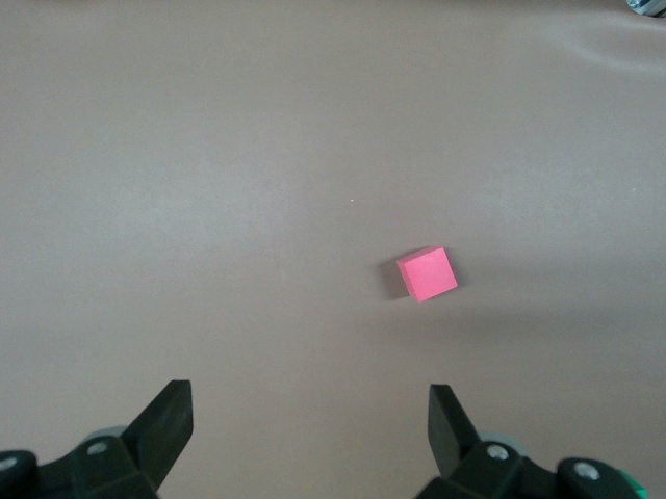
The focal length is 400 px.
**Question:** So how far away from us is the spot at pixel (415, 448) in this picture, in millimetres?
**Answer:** 630 millimetres

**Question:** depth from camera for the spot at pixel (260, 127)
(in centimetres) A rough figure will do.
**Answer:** 60 centimetres

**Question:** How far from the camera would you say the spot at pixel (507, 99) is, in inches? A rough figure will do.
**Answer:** 24 inches

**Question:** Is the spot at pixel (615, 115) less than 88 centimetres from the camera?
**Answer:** yep

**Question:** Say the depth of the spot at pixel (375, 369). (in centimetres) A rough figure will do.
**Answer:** 62 centimetres

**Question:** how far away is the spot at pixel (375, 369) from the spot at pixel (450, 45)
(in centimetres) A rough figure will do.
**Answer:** 50 centimetres

